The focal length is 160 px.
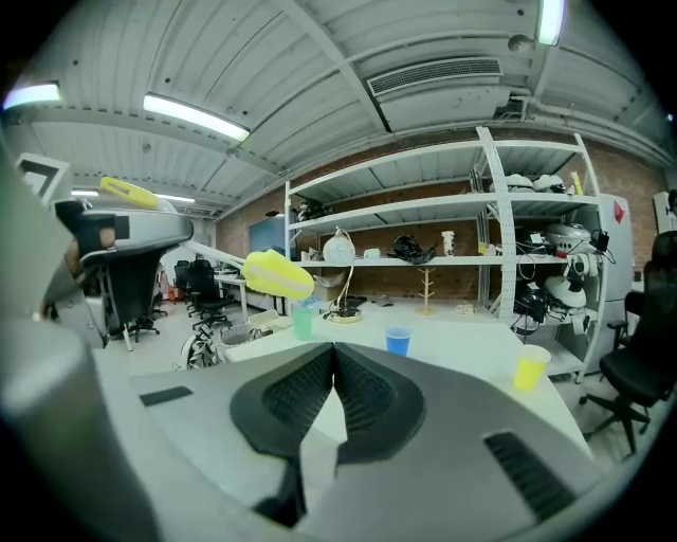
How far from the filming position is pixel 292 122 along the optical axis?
67.49 inches

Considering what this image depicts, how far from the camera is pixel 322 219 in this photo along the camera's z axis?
1.547m

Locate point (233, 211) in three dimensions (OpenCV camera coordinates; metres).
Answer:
(-2.863, -1.534, 3.859)

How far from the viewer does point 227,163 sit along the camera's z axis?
236.7 cm

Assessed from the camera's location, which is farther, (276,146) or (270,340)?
(276,146)

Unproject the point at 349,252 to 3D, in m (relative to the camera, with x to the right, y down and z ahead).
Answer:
(0.052, -0.058, 0.650)

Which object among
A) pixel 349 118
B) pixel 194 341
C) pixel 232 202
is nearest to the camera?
pixel 194 341

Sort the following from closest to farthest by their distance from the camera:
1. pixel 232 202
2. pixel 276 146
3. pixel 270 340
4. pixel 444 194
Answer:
pixel 270 340, pixel 444 194, pixel 276 146, pixel 232 202

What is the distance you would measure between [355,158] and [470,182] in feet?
4.966

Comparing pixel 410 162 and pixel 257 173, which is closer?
pixel 410 162

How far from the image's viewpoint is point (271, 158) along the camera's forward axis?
8.157 ft

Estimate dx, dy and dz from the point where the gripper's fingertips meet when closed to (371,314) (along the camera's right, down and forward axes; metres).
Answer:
(0.184, 0.191, 0.674)

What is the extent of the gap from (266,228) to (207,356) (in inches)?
75.62

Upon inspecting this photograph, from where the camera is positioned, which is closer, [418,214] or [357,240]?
[418,214]

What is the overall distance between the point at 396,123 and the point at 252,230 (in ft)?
8.857

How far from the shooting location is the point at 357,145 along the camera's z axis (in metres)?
1.858

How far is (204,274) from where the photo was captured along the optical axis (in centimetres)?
245.8

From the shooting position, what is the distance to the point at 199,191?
10.097 feet

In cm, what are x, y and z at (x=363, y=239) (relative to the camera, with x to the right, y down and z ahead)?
(34.4, -34.8, 204.1)

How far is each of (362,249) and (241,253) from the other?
326.1 centimetres

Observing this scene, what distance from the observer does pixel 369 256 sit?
4.624 feet

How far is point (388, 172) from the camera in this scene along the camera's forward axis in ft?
4.596

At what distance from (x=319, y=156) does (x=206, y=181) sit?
108.17 inches

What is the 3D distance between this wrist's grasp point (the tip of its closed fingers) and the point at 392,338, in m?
0.331

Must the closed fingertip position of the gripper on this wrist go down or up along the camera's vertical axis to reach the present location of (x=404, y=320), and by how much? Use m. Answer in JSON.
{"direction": "down", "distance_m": 0.188}

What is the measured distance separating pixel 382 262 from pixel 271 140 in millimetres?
2509

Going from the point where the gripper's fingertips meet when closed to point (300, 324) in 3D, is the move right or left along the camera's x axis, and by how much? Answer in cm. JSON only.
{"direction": "left", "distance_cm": 11.4}
